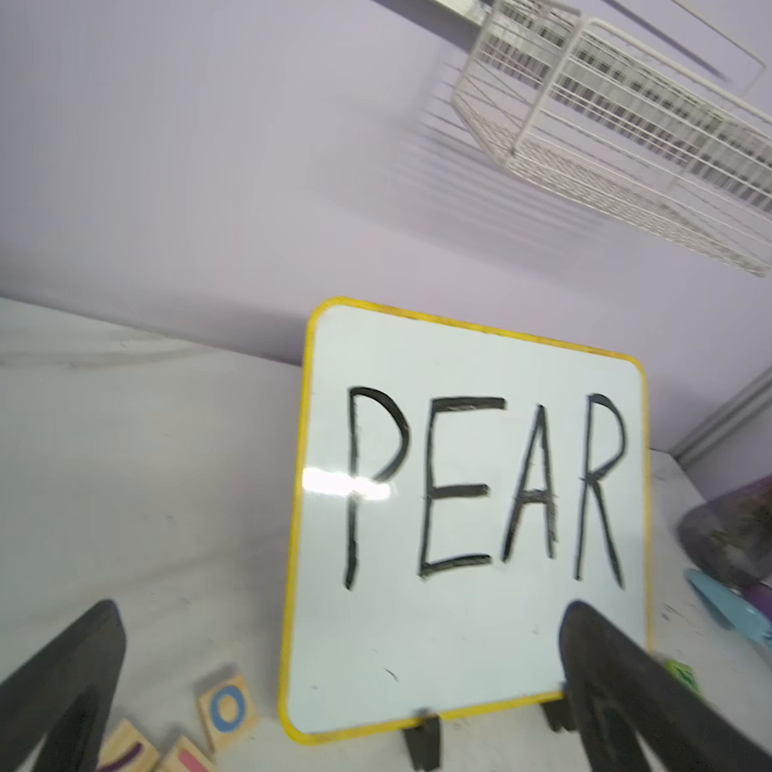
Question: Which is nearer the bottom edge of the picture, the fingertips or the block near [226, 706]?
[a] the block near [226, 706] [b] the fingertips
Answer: a

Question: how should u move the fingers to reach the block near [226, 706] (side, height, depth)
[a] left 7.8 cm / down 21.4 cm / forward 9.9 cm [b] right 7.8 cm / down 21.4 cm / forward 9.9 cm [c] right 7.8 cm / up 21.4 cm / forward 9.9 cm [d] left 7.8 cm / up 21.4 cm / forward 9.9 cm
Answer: a

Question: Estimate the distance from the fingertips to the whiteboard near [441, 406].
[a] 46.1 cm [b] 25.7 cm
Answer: b

